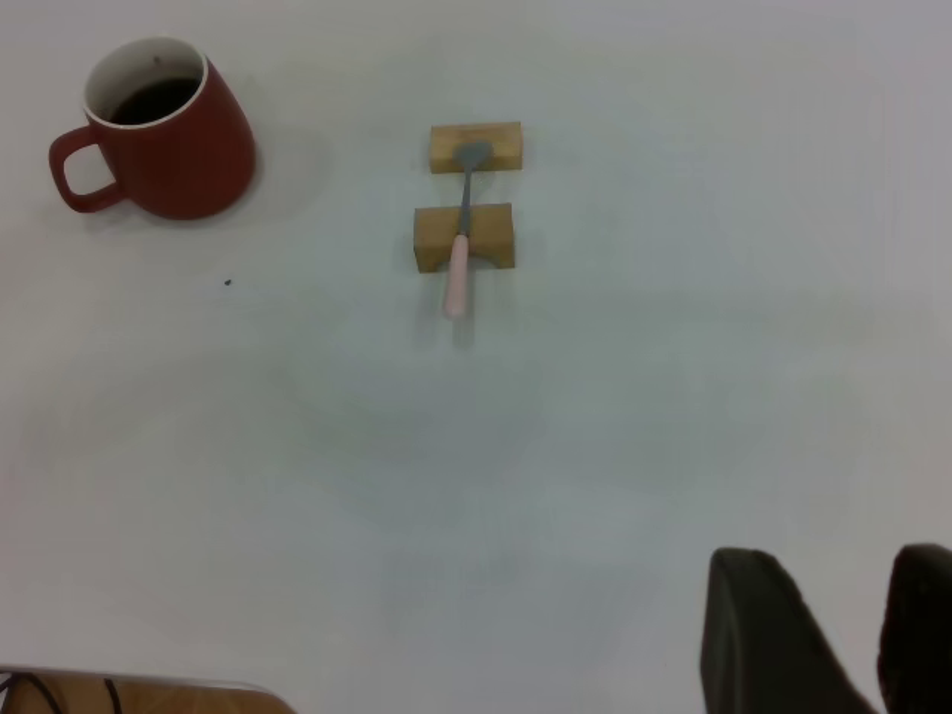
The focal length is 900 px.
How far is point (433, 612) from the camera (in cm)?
46.7
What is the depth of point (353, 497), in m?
0.50
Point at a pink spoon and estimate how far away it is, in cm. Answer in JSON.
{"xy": [460, 253], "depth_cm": 54.8}
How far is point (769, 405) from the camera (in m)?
0.51
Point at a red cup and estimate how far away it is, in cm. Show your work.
Pixel: (164, 133)
Opposite edges: (148, 212), (161, 37)
Size in pixels = sqrt((161 - 148)^2 + (212 - 37)^2) = 175 px
True size: about 11.0 cm
Distance = focal length * true size / size in pixels = 900 * 11.0 / 175 = 56.6 cm
